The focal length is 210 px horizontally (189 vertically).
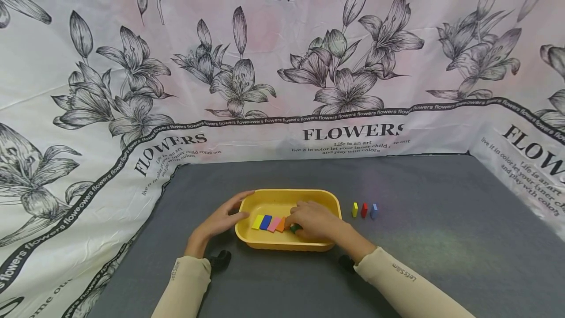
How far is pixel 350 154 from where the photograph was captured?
2.344 feet

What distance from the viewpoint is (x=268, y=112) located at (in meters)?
0.623

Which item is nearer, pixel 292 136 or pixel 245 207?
pixel 245 207

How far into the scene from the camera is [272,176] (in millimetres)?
720

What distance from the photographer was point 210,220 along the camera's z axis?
495 mm

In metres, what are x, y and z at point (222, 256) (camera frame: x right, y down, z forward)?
(-0.127, 0.244, 0.488)

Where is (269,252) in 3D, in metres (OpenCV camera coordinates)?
(-0.021, 0.243, 0.503)

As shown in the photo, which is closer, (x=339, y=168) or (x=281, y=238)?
(x=281, y=238)

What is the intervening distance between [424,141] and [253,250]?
2.042 feet

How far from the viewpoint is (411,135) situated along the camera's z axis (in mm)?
656

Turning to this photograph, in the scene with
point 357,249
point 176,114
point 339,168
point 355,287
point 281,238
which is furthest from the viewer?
point 339,168

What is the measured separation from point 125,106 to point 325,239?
1.944ft

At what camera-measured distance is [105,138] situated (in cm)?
49.2

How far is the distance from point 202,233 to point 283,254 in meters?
0.191

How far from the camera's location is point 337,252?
48.1 cm

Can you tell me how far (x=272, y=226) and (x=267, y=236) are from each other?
0.105ft

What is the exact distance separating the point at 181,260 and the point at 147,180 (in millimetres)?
300

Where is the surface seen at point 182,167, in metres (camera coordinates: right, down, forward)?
(-0.354, 0.032, 0.795)

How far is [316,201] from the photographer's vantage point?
0.535 meters

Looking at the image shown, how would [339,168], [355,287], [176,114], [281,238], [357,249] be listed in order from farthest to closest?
[339,168], [176,114], [281,238], [355,287], [357,249]

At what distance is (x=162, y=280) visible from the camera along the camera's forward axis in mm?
486

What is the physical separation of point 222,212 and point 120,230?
0.234m

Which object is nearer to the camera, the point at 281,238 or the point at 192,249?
the point at 192,249
